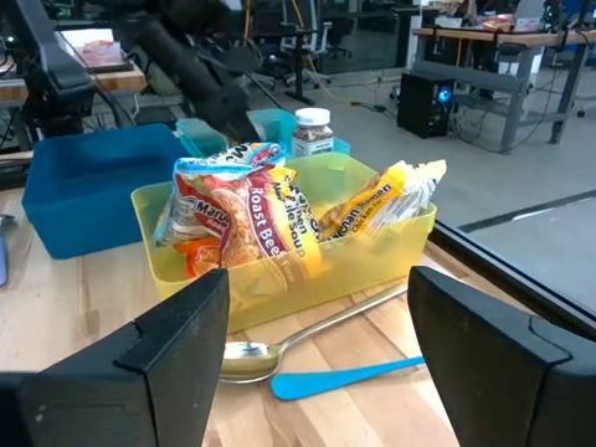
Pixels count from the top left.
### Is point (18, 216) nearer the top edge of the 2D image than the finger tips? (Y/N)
Y

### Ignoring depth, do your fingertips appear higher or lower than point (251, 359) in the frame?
higher

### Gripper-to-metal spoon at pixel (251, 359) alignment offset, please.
38 millimetres to the left, 135 millimetres down

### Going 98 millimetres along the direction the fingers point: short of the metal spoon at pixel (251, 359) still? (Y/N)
Y

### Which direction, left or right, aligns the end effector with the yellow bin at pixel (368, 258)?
right

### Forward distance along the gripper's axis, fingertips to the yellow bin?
219 millimetres

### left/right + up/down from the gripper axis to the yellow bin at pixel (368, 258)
56 millimetres to the right, 97 millimetres down

